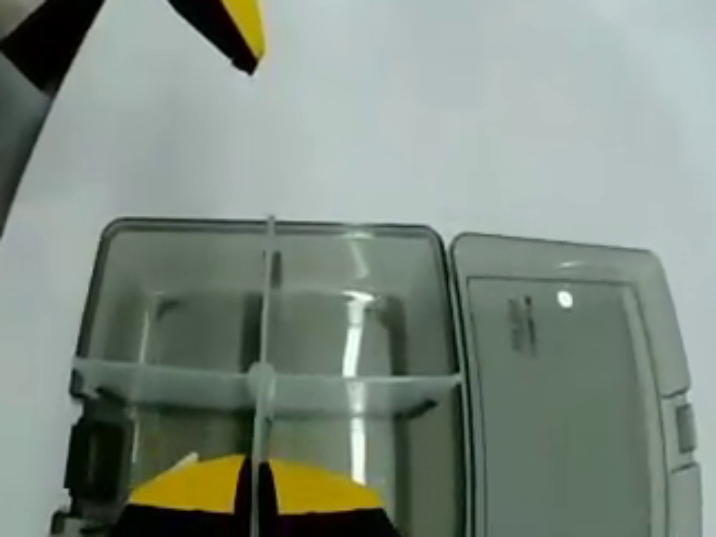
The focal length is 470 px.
Query: Tell me how far into the scene the lid located at x=575, y=418 sits, measured from the camera.
Result: 15.9 centimetres
Query: What distance is the open plastic box located at x=376, y=295 from the camera at?
Result: 18.8 centimetres
Query: please estimate depth for the spot at x=622, y=465
Result: 15.4 centimetres
Query: What is the Euclidean distance between the lid located at x=575, y=418 and the open plastic box located at x=376, y=295?
Result: 9.5 centimetres
Query: The spot at x=74, y=193 and the spot at x=447, y=361: which of them is farther from the lens?
Result: The spot at x=74, y=193
Query: What's the depth to the spot at x=363, y=332?
Result: 18.6 centimetres
Query: Depth to the spot at x=447, y=456, please.
Result: 14.0 centimetres
Query: What's the camera depth reading for the spot at x=407, y=359?
Result: 17.8 centimetres
